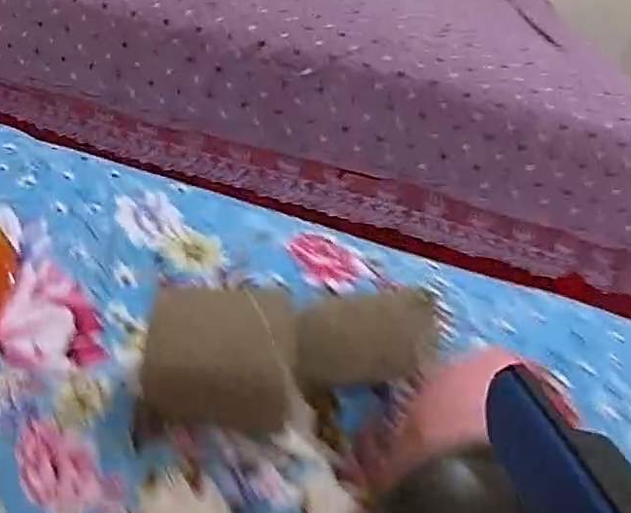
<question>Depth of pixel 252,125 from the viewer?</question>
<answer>85.5 cm.</answer>
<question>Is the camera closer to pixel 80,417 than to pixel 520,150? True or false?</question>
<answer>True.</answer>
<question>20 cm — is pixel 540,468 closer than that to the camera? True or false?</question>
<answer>True.</answer>
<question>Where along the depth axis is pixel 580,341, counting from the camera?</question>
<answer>31.2 cm.</answer>
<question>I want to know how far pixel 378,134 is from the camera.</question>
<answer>84.3 cm.</answer>
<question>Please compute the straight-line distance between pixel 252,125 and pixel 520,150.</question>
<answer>39.6 cm.</answer>
